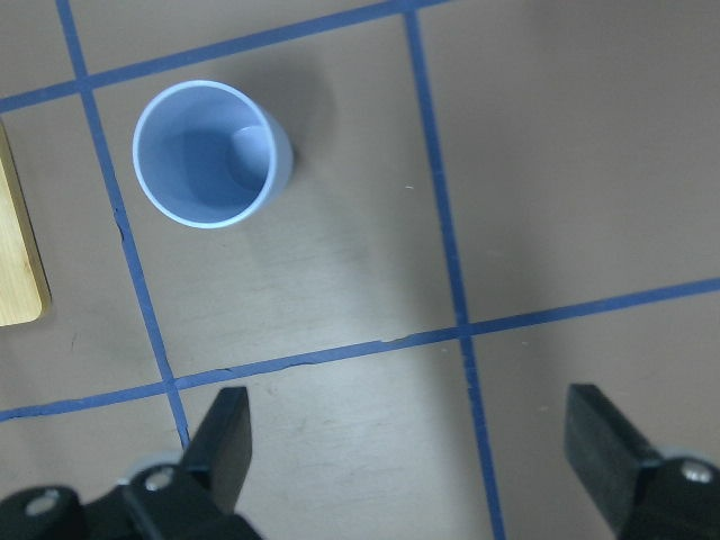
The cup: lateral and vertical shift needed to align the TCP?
left 12.9cm; up 7.3cm

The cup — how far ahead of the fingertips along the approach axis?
approximately 23.1cm

